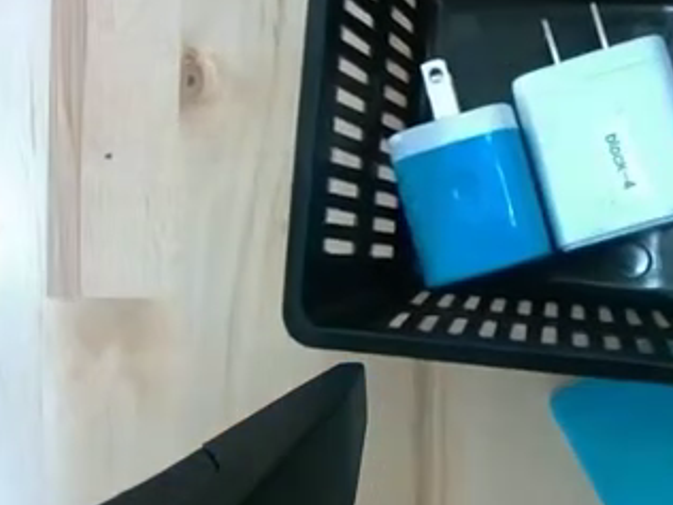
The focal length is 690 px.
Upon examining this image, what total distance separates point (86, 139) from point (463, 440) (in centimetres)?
14.7

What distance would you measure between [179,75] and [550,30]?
0.366 feet

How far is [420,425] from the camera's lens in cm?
19.6

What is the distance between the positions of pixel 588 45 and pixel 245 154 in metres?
0.104

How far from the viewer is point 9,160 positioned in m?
0.239

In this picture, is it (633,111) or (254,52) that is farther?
(254,52)

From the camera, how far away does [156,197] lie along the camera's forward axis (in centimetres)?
22.3

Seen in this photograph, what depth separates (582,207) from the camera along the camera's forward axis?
0.155m

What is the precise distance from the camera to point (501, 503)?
188 mm

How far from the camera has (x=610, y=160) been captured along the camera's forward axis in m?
0.153

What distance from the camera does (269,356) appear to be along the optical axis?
210mm

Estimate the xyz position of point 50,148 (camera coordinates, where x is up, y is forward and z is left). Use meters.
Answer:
(0.032, 0.234, 0.087)

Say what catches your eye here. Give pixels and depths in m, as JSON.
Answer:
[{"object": "black basket", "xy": [354, 133], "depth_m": 0.166}]

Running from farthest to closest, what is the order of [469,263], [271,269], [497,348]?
[271,269] → [469,263] → [497,348]

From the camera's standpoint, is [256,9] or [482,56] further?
[256,9]

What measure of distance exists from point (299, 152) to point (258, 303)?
7.2cm

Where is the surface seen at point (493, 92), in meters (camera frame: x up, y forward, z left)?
(0.045, 0.189, -0.044)

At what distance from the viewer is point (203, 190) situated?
0.716 feet
